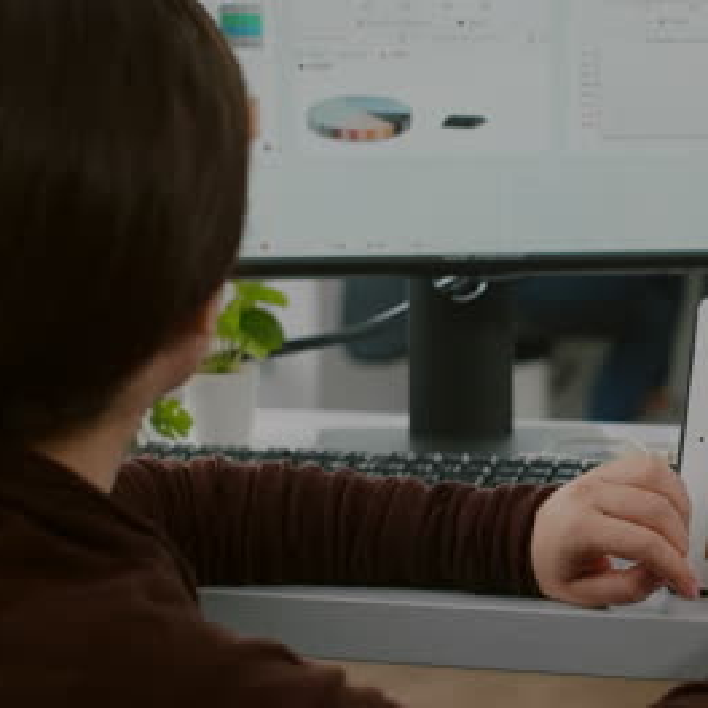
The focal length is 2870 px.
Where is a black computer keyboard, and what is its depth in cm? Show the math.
Pixel: (392, 465)
Endpoints: (135, 454), (585, 470)
Size in the image = sqrt((585 - 135)**2 + (470 - 454)**2) = 450 px
Real size ~ 31.6 cm
Depth = focal length * real size / size in the image = 2870 * 31.6 / 450 = 201.5 cm
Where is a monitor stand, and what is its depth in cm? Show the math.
Pixel: (462, 382)
Endpoints: (414, 280), (502, 454)
Size in the image = sqrt((502 - 414)**2 + (454 - 280)**2) = 195 px
Real size ~ 15.1 cm
Depth = focal length * real size / size in the image = 2870 * 15.1 / 195 = 222.2 cm
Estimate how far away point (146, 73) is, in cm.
147.0
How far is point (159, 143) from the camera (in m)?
1.463
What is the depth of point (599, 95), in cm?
214.6
